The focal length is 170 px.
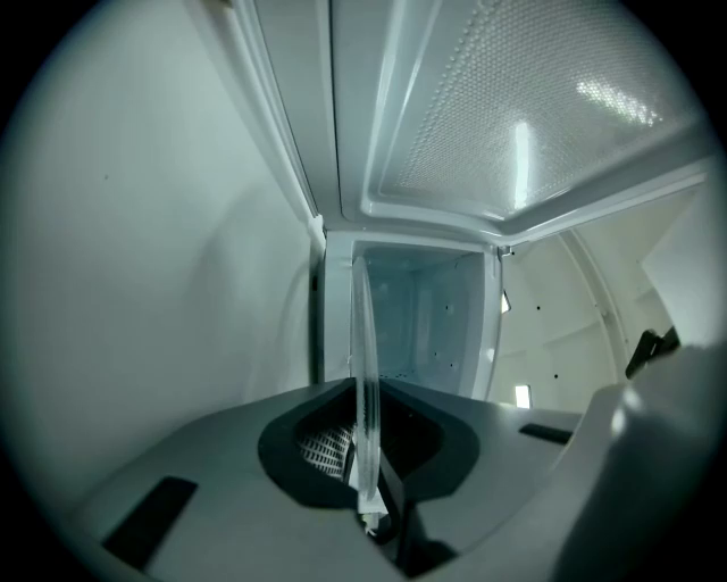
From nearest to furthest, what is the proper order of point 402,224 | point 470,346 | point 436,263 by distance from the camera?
1. point 402,224
2. point 470,346
3. point 436,263

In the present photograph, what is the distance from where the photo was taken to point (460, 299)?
26.0 cm

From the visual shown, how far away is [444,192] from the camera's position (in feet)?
0.378

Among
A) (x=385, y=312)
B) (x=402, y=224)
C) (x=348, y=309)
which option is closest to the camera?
(x=402, y=224)

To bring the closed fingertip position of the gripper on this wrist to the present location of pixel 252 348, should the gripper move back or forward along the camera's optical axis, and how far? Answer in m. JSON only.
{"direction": "back", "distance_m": 0.031}

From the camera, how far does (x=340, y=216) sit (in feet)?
0.472

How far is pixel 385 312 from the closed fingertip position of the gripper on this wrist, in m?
0.342

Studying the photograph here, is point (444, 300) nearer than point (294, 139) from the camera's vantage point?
No

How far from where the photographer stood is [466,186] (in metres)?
0.104

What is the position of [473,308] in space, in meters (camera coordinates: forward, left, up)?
(0.217, -0.154, -0.023)

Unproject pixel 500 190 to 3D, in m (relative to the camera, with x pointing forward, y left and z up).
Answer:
(0.099, -0.105, 0.078)

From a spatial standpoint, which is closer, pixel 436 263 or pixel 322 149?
pixel 322 149

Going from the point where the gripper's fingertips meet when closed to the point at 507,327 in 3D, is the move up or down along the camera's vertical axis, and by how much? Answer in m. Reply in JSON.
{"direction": "down", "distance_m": 0.604}

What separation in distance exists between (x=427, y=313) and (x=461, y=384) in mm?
197

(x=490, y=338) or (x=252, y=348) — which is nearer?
(x=252, y=348)

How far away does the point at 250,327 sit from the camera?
0.254 feet

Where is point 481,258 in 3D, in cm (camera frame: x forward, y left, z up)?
(20.2, -15.8, 4.5)

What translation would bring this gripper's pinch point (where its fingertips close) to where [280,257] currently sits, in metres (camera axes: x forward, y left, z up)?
(0.000, 0.066, 0.077)

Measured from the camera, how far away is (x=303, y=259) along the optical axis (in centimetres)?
16.6

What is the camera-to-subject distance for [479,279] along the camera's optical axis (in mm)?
205

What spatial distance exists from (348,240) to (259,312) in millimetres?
123

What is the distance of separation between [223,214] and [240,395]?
79 mm

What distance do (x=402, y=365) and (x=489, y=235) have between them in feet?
1.267

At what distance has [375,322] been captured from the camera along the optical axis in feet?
1.465

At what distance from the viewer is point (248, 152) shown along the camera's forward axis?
55 millimetres

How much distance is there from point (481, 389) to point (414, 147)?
287mm

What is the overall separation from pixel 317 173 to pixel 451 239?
162 millimetres
